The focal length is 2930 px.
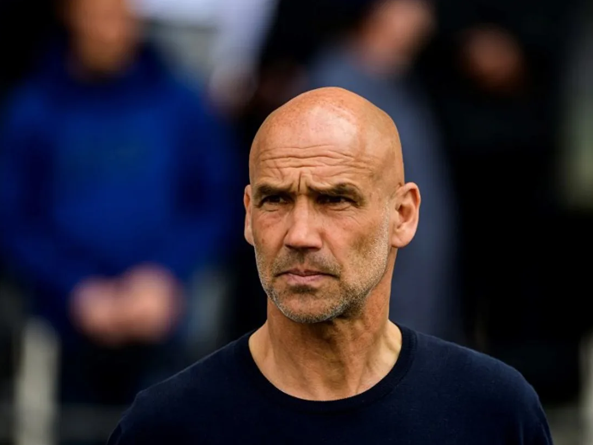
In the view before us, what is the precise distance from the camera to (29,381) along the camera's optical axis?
14013 millimetres

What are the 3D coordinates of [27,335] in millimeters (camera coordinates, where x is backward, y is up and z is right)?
(-14036, -540, -1289)

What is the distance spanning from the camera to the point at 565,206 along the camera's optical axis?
52.5 feet

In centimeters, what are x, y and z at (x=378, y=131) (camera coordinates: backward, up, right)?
(-712, 22, 20)

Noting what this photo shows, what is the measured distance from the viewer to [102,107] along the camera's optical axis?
1285cm

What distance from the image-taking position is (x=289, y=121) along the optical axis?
7.07m

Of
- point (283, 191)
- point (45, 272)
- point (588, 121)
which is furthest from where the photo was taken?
point (588, 121)

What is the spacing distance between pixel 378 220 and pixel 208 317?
838 centimetres

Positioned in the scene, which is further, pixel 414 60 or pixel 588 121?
pixel 588 121

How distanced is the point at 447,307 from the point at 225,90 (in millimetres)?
1849

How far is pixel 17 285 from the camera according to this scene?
46.5 feet

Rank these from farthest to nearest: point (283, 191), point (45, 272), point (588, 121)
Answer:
point (588, 121) → point (45, 272) → point (283, 191)

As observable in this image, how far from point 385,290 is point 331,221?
0.51 metres

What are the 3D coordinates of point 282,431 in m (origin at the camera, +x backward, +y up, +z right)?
(-7.07, -0.50, -0.03)

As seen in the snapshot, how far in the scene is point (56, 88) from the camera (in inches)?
511

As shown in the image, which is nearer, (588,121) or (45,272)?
(45,272)

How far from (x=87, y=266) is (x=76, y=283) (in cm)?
10

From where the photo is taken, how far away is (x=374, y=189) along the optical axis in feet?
23.1

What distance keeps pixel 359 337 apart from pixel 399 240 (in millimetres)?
263

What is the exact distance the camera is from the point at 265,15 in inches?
594

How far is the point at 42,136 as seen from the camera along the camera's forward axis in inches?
502

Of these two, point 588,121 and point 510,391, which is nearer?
point 510,391

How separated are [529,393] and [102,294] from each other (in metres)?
5.32
